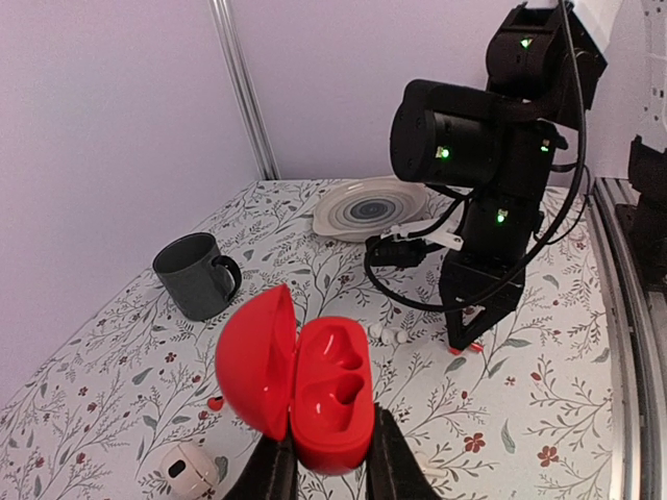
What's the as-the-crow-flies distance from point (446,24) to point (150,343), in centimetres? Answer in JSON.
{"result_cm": 67.6}

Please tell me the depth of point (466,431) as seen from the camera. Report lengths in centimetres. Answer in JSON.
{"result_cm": 25.0}

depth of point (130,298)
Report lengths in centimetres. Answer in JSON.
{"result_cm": 52.6}

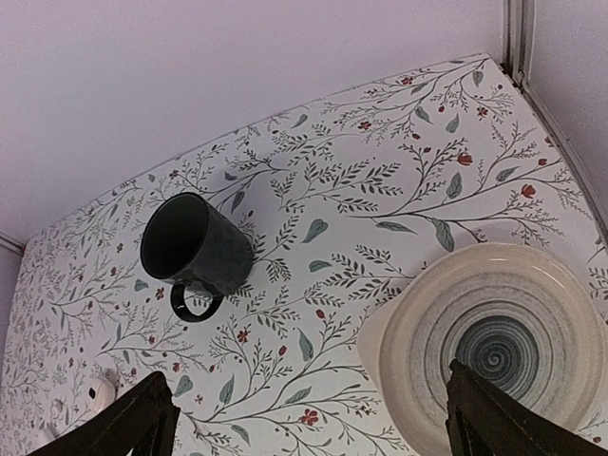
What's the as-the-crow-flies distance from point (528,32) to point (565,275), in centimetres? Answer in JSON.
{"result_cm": 30.4}

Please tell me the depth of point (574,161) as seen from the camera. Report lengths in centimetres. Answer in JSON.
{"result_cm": 28.0}

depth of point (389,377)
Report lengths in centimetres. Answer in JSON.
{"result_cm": 22.8}

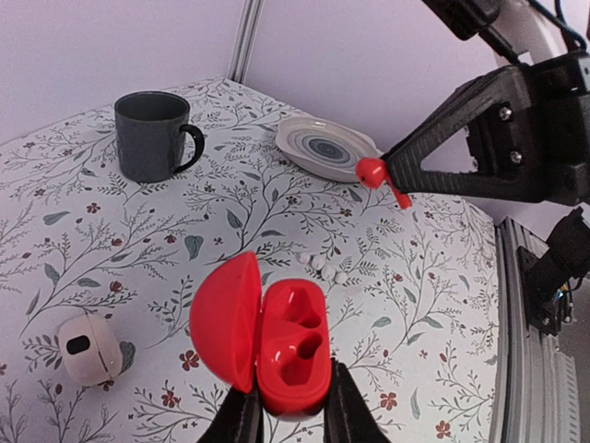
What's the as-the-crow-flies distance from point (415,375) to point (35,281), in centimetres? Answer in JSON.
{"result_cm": 35.9}

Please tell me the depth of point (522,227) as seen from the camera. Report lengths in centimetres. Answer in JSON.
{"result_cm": 57.6}

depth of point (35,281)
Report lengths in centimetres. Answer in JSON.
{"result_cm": 21.3}

